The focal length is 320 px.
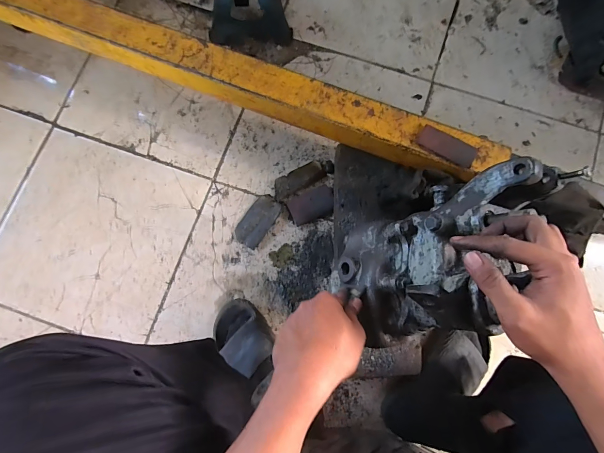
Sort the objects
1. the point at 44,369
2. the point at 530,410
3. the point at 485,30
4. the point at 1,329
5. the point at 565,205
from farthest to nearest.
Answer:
the point at 485,30, the point at 1,329, the point at 565,205, the point at 530,410, the point at 44,369

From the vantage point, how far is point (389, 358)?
0.59 m

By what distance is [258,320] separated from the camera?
2.067ft

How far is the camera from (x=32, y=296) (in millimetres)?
650

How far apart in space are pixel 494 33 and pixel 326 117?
0.53 metres

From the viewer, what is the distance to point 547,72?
0.74m

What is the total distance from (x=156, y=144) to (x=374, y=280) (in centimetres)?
57.0

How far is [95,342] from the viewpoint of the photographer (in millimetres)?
339

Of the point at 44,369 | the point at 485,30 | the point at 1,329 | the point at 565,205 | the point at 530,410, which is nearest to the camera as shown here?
the point at 44,369

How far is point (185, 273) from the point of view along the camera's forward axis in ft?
2.22

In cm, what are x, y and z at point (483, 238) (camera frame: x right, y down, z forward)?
(17.1, 1.2, 30.2)

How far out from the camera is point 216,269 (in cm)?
68.1

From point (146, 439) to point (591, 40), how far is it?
3.259 feet

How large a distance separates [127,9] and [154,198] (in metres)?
0.44

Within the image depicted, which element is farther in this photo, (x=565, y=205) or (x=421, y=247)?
(x=565, y=205)

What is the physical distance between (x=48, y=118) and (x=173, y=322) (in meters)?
0.52

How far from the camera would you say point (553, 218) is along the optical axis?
0.52 meters

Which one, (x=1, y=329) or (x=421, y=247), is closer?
(x=421, y=247)

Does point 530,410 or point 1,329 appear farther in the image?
point 1,329

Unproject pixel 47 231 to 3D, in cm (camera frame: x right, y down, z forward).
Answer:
(-53.2, 1.0, 67.1)

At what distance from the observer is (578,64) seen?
2.290ft

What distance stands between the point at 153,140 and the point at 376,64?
54.1cm

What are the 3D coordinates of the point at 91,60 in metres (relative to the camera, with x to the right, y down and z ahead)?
(-0.474, -0.372, 0.723)
